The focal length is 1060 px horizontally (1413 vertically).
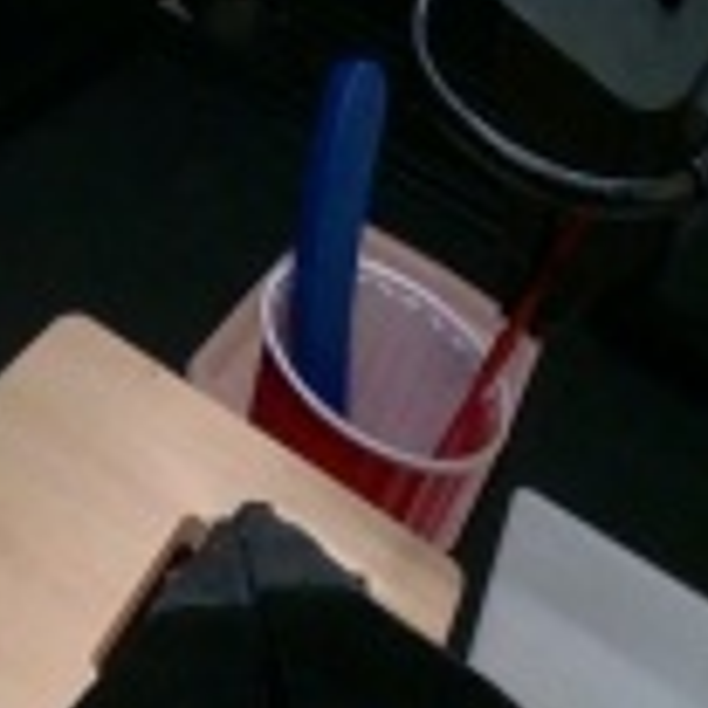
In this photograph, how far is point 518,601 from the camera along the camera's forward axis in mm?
484

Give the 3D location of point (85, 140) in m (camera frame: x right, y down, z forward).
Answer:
(-0.168, -0.100, 0.652)

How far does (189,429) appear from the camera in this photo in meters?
0.311

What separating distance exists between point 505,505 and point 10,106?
34.1 centimetres

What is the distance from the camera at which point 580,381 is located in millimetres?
641

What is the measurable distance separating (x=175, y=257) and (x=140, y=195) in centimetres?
4.8

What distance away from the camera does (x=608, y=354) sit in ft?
2.226

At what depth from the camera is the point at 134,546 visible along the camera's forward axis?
0.274 meters

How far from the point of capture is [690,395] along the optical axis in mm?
681

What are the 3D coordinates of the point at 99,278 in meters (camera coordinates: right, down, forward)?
(-0.139, -0.031, 0.567)

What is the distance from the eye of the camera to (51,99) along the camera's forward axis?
0.665 m

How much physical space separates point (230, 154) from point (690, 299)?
0.302 metres

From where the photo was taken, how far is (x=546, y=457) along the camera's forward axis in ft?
1.908

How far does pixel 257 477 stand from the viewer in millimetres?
306

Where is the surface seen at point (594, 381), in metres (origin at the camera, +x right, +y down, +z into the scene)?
(0.138, 0.013, 0.647)
